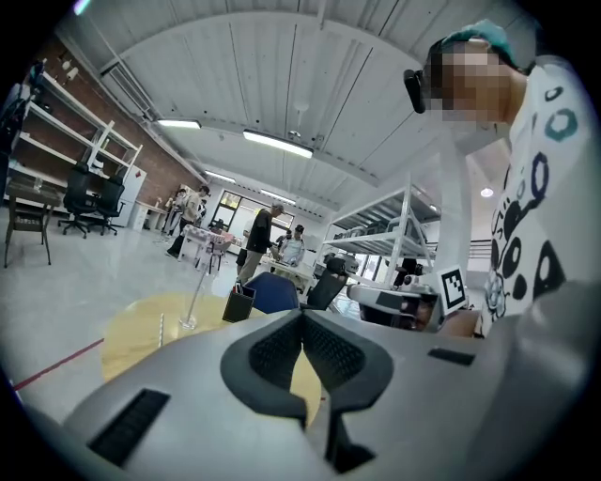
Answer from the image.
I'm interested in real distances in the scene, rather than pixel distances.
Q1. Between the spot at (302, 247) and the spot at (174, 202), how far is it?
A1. Roughly 506cm

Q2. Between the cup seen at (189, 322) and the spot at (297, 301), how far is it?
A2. Roughly 83cm

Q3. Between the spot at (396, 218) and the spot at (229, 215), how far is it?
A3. Roughly 501cm

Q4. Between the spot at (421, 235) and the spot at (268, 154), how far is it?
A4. Roughly 341cm

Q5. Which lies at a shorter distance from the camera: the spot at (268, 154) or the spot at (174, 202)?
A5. The spot at (268, 154)

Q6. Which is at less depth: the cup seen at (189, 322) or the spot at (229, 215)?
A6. The cup seen at (189, 322)

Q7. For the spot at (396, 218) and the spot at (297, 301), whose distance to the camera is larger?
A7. The spot at (396, 218)

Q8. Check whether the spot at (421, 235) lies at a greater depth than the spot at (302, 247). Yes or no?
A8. No

